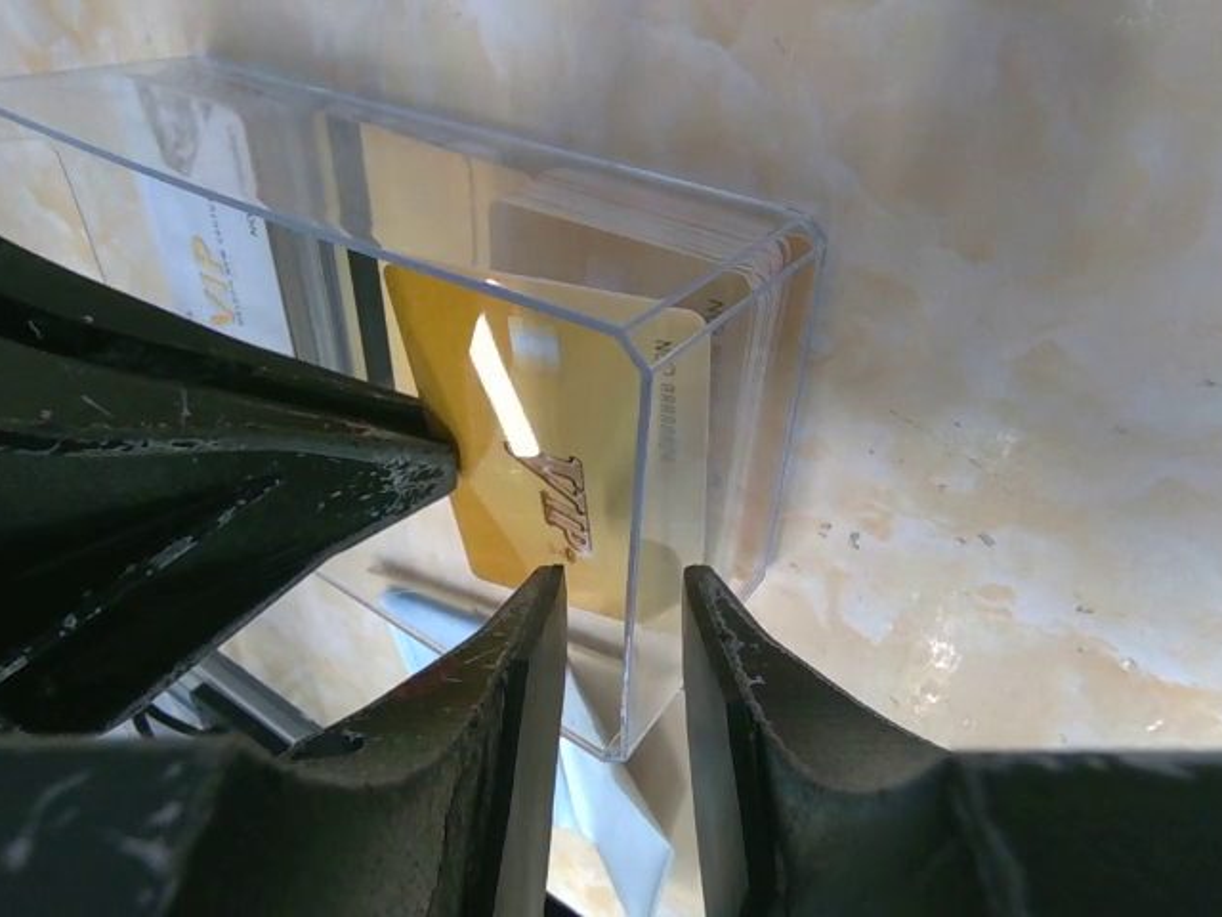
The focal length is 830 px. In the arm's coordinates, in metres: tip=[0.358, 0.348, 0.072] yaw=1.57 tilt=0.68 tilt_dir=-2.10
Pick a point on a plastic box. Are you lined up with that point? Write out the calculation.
Plastic box: pixel (495, 272)
Going straight down, the gripper lands at: (655, 549)
Gap right in the image ≈ -0.024 m
Gap up in the image ≈ 0.052 m
Image right, in the arm's axes = (cos(yaw), sin(yaw)) = (cos(1.57), sin(1.57)) = (0.001, 1.000)
Image up, in the arm's axes = (-sin(yaw), cos(yaw)) = (-1.000, 0.001)
Move = gap right × image right + gap up × image up = -0.024 × (0.001, 1.000) + 0.052 × (-1.000, 0.001) = (-0.052, -0.024) m
New position = tip + move = (0.358, 0.348) + (-0.052, -0.024) = (0.306, 0.324) m
Distance to move = √((-0.052)² + (-0.024)²) = 0.057 m
Lined up (within 0.02 m)? 0.057 ≥ 0.02, so no
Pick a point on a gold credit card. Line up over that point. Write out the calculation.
Gold credit card: pixel (524, 377)
Going straight down, the gripper lands at: (655, 549)
Gap right in the image ≈ -0.018 m
Gap up in the image ≈ 0.035 m
Image right, in the arm's axes = (cos(yaw), sin(yaw)) = (cos(1.57), sin(1.57)) = (0.001, 1.000)
Image up, in the arm's axes = (-sin(yaw), cos(yaw)) = (-1.000, 0.001)
Move = gap right × image right + gap up × image up = -0.018 × (0.001, 1.000) + 0.035 × (-1.000, 0.001) = (-0.035, -0.018) m
New position = tip + move = (0.358, 0.348) + (-0.035, -0.018) = (0.323, 0.330) m
Distance to move = √((-0.035)² + (-0.018)²) = 0.039 m
Already lined up (within 0.02 m)? 0.039 ≥ 0.02, so no
